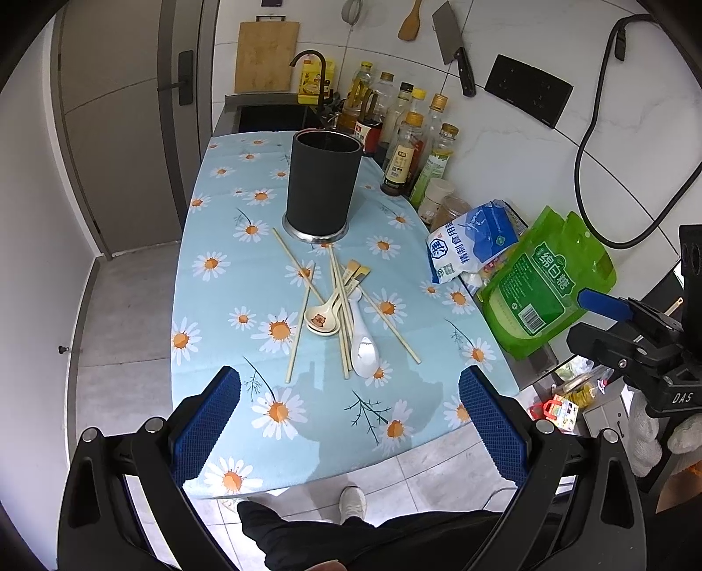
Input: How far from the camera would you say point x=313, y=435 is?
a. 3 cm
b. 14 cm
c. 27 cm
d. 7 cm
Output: c. 27 cm
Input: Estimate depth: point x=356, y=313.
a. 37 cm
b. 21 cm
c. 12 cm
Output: a. 37 cm
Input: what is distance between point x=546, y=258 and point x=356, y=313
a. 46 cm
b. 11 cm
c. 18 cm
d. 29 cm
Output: d. 29 cm
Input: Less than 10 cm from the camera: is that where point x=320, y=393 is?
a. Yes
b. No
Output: b. No
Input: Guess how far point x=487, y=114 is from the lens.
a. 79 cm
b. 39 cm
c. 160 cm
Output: b. 39 cm
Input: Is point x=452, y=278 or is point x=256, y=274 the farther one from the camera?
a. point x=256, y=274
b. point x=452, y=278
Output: b. point x=452, y=278
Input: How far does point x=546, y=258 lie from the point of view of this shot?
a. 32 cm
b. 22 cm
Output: a. 32 cm
